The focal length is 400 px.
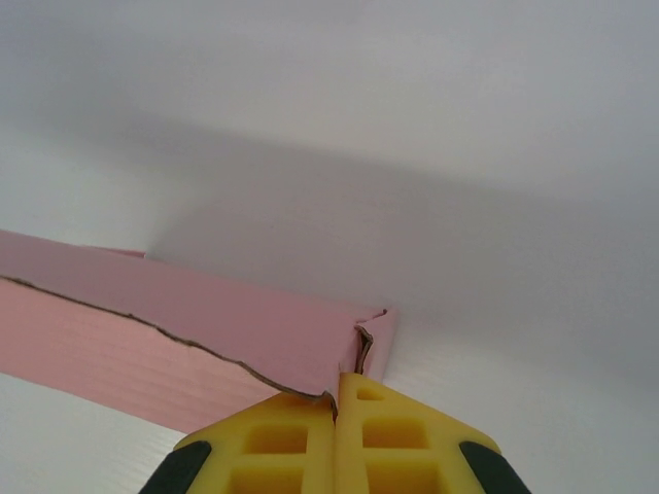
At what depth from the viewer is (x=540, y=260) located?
19.6 cm

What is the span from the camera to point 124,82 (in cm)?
27.7

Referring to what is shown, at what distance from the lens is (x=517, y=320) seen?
0.630 feet

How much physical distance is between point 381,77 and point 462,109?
0.169 feet

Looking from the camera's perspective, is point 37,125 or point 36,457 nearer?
point 36,457

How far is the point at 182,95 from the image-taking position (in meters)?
0.264

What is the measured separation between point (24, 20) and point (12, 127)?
93 millimetres

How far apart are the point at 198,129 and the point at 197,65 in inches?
1.89

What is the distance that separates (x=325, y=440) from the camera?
0.213 ft

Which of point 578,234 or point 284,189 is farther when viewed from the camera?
point 284,189

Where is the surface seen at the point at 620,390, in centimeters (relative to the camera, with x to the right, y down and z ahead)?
(12.8, 6.4, 17.7)

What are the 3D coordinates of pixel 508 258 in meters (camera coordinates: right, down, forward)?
(0.088, 0.006, 0.199)

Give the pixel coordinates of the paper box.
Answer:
(206, 319)

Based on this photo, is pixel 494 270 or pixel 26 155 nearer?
pixel 494 270

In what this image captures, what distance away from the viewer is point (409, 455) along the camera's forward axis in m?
0.060

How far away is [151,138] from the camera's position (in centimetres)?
26.1

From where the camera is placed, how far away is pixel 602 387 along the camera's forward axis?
0.586 ft

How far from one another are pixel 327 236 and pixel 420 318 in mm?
66
